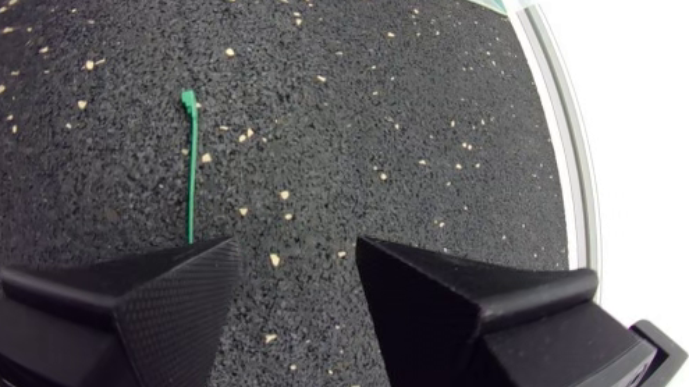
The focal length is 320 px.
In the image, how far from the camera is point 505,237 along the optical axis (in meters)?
0.250

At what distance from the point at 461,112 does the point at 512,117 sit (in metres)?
0.089

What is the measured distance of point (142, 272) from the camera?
5.9 centimetres

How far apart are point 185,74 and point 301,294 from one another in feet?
0.415

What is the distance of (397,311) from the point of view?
92mm

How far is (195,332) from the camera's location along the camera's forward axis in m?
0.079

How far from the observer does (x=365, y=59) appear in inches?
7.55

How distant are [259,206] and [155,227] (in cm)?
5.1

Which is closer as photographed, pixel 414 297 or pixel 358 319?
pixel 414 297

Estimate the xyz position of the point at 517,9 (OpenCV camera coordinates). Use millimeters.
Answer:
(228, -220, 306)

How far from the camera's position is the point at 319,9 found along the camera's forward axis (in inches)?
7.04

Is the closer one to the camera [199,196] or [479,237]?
[199,196]

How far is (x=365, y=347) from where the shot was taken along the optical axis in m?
0.172

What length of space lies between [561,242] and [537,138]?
13.1 cm

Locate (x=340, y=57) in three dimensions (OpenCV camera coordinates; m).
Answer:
(-0.001, -0.083, 0.182)

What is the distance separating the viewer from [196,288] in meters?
0.080

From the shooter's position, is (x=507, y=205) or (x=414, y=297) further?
(x=507, y=205)

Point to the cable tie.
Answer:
(192, 162)
